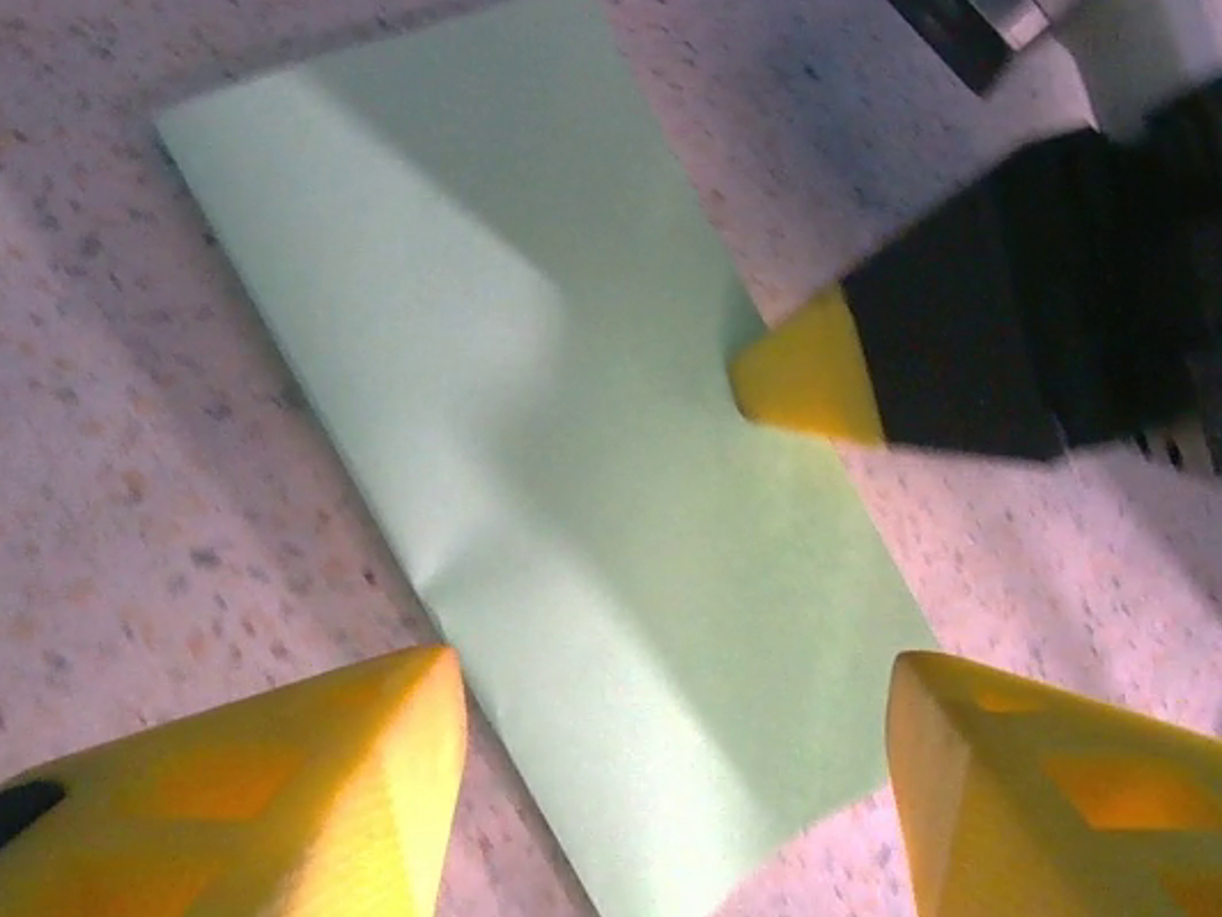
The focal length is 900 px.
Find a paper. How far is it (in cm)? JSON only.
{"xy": [455, 212], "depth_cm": 18.9}
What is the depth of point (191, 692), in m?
0.156
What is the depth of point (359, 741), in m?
0.071
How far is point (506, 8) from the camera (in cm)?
20.0
